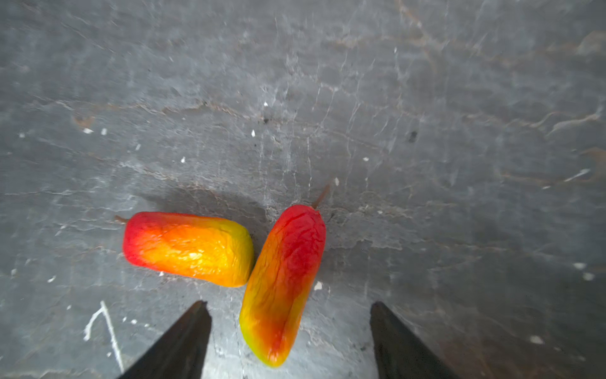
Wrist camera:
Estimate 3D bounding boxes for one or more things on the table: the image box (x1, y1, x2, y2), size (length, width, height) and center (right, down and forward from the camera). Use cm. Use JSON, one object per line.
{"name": "red yellow toy mango", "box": [123, 212, 254, 287], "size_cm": [7.6, 3.4, 3.1], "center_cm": [-6.8, 3.2, 13.4]}

